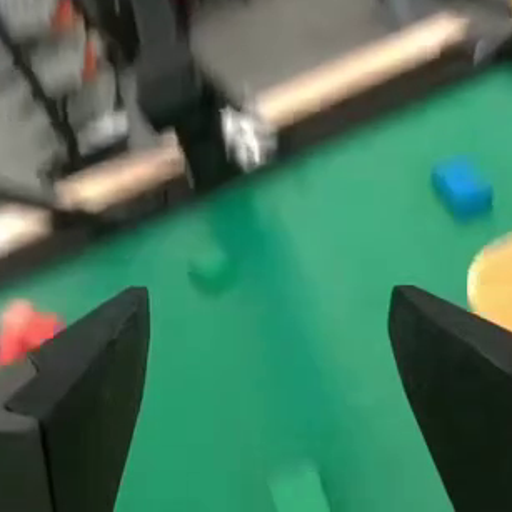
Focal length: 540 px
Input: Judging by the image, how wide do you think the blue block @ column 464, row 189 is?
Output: Somewhere near 3.7 cm.
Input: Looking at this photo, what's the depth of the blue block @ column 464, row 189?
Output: It's about 45.5 cm away.
